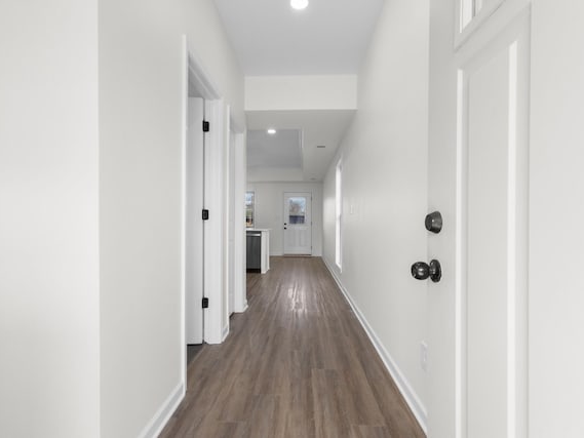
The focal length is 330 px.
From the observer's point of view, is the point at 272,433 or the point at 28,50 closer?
the point at 28,50

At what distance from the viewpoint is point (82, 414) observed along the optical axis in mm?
1075

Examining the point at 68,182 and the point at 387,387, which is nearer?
the point at 68,182

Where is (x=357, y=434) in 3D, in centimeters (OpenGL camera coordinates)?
(30, -99, -152)

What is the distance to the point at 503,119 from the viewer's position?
26.1 inches

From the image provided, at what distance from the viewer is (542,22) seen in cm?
55

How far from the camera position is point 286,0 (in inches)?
95.6

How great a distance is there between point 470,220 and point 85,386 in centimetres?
126

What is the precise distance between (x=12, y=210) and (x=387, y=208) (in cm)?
203

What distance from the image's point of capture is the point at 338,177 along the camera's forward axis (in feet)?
19.5

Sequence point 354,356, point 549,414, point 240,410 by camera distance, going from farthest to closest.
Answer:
point 354,356 > point 240,410 > point 549,414

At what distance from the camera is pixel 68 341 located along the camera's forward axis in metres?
1.08

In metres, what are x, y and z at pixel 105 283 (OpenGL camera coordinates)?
(-0.64, -0.22, -1.11)

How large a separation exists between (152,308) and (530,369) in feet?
4.50

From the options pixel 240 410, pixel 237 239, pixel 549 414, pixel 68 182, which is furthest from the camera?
pixel 237 239

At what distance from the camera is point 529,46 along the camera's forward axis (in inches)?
23.3

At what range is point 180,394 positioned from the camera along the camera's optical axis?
1778mm

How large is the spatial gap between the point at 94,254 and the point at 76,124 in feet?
1.42

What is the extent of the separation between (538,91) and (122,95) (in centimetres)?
125

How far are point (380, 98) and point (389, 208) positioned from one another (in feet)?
2.95

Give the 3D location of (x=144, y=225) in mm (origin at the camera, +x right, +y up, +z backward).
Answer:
(-625, -26, -1380)

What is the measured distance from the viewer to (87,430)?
108 cm

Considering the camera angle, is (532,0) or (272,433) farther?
(272,433)
